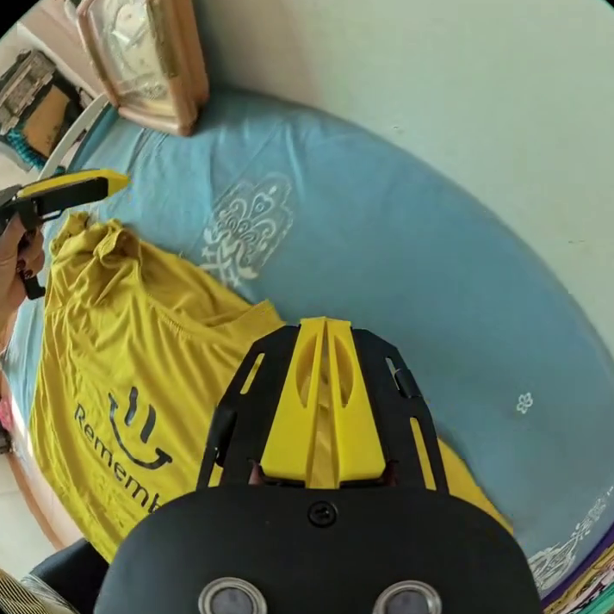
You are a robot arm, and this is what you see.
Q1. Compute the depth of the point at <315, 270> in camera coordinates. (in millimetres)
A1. Its depth is about 264 mm.

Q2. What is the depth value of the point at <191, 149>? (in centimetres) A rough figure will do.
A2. Maybe 34 cm.

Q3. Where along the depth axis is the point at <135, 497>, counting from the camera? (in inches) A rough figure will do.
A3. Depth: 10 in.

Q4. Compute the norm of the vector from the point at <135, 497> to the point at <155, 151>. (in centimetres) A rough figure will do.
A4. 62 cm or so.

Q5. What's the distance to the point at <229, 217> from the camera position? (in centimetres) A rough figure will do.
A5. Maybe 30 cm.

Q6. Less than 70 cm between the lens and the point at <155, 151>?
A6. Yep.

